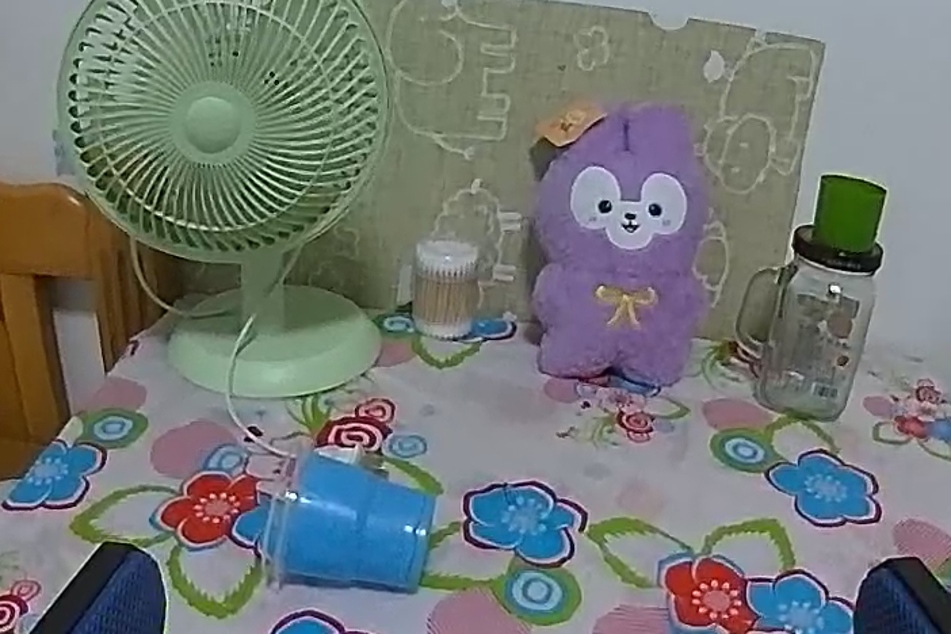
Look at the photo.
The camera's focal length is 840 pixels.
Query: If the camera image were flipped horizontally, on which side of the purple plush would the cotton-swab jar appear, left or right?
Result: right
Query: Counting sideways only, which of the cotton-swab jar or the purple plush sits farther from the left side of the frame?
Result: the purple plush
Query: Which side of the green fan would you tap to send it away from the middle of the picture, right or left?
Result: right
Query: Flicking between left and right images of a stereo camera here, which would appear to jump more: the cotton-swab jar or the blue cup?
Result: the blue cup
